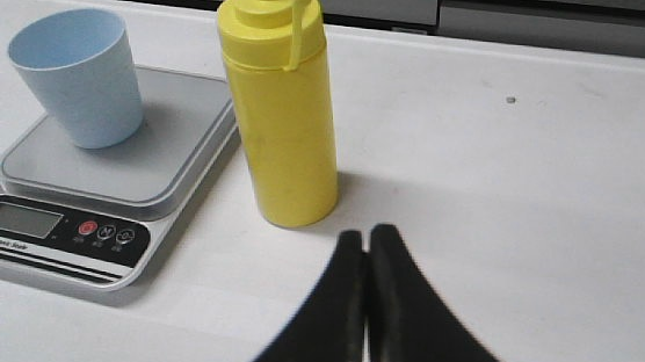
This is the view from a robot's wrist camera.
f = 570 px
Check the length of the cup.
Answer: 9.9 cm
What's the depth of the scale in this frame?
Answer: 40.0 cm
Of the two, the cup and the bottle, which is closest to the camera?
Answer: The bottle
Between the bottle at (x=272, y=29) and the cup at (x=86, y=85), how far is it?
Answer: 15.2 cm
